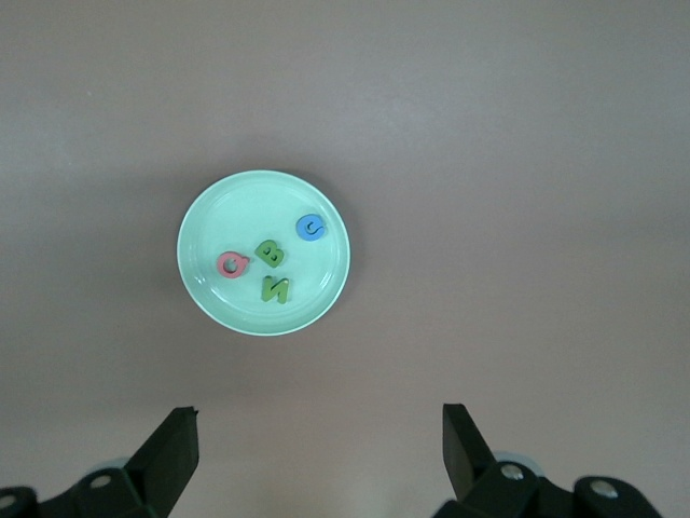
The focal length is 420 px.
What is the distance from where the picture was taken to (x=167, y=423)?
0.440ft

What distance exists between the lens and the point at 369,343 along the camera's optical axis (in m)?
0.550

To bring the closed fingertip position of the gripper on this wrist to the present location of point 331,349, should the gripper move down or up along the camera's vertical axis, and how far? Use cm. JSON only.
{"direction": "down", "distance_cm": 5.6}

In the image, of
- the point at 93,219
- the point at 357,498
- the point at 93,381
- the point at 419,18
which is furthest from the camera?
the point at 357,498

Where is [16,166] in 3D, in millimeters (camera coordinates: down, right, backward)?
(-105, -370, -463)

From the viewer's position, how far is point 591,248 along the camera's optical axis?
0.535 m

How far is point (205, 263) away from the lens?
0.499 metres

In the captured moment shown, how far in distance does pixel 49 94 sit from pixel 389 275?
0.432 m

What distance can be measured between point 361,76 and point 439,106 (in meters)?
0.095

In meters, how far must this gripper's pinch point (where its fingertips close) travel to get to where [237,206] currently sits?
0.365

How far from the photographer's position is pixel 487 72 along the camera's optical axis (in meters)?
0.472

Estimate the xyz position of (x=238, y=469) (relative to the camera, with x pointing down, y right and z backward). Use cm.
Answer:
(29.6, -15.4, -58.7)

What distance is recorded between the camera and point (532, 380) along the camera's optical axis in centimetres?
58.1

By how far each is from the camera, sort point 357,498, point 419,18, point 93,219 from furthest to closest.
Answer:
point 357,498, point 93,219, point 419,18

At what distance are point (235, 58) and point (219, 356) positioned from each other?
358 millimetres

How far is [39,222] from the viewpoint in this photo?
0.480 m

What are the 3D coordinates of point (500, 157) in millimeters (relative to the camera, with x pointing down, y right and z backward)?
(-124, 183, -497)

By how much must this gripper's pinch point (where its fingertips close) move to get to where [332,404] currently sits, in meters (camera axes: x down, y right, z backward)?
(0.136, -0.009, -0.406)

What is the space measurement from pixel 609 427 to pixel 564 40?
536 millimetres

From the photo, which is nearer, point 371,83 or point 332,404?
point 371,83

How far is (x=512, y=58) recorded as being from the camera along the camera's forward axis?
1.540 feet

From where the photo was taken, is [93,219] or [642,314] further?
[642,314]

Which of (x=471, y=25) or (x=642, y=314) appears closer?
(x=471, y=25)

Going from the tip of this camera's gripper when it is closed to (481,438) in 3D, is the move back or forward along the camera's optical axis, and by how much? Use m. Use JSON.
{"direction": "back", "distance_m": 0.041}

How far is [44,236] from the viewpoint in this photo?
1.590 feet

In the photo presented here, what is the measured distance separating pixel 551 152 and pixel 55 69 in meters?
0.565

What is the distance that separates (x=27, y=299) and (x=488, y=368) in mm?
596
